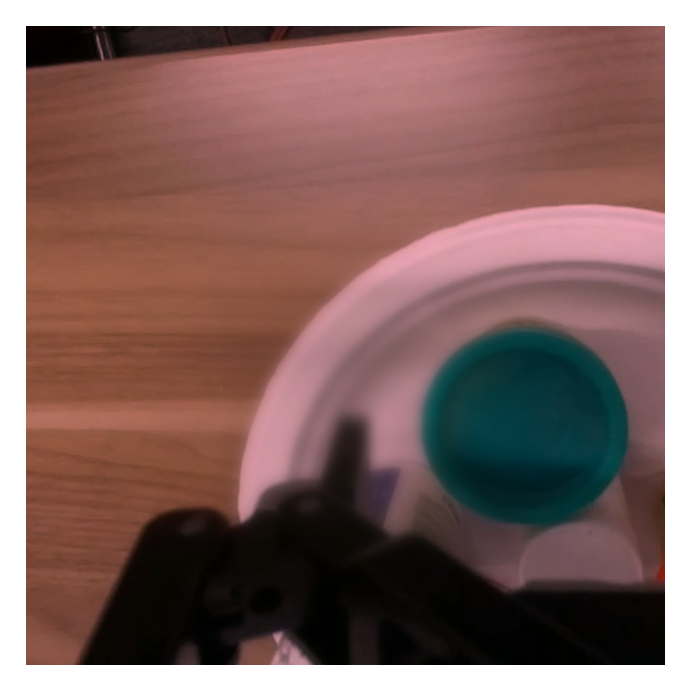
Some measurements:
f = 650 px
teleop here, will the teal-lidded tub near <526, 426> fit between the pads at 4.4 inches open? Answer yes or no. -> yes
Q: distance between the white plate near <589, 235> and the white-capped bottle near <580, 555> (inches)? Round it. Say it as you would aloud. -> three inches
